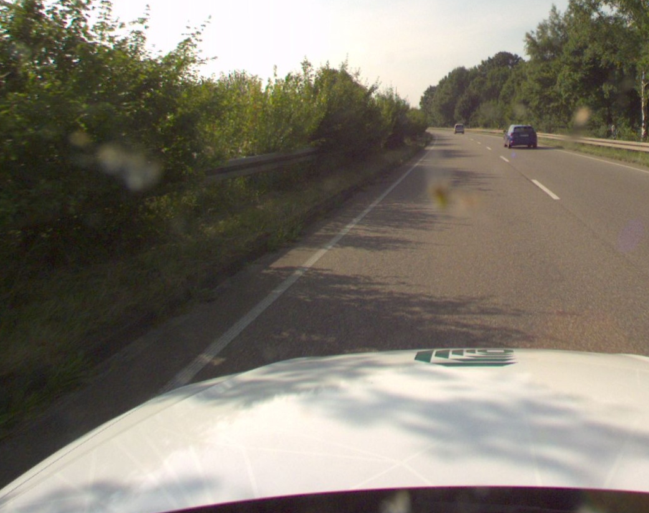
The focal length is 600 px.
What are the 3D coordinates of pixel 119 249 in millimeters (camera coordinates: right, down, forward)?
(-1992, -141, 6894)

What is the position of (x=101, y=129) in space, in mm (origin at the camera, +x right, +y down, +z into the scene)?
(-1860, -1120, 5652)

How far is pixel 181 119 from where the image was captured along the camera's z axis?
7.42 meters

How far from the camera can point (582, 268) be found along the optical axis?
611 cm

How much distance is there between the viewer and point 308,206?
10.5 metres

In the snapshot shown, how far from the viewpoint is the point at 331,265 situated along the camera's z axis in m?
6.99

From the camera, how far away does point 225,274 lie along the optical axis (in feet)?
22.1

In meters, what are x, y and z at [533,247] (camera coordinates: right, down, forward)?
(2.56, -0.06, 7.16)

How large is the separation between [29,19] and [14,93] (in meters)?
0.84

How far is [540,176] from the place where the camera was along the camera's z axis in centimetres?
1622

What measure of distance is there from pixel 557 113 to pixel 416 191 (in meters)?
44.6

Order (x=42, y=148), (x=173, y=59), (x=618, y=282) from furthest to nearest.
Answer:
(x=173, y=59)
(x=618, y=282)
(x=42, y=148)

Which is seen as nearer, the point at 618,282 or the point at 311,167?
the point at 618,282

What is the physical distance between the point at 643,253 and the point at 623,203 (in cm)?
436

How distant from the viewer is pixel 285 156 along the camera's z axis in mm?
12696

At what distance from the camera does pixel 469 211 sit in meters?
10.3

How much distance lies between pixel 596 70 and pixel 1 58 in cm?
3502

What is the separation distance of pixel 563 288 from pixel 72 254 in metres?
4.47

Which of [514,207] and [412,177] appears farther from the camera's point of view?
[412,177]

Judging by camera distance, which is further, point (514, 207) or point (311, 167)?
point (311, 167)

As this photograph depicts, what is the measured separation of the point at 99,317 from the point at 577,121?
4222 cm

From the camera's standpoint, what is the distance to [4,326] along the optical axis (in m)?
4.68

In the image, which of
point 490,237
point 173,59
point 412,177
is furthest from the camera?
point 412,177
